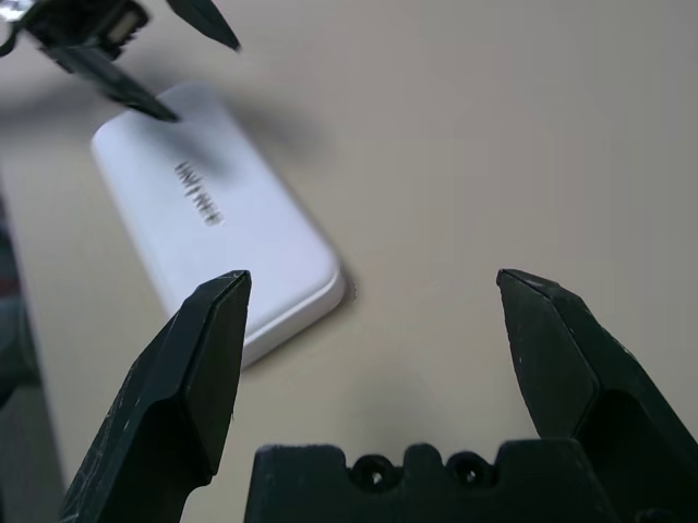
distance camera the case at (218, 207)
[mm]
263

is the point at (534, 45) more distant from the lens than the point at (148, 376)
Yes

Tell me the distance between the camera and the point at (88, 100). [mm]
344

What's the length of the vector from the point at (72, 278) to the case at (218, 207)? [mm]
100

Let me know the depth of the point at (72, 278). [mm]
263

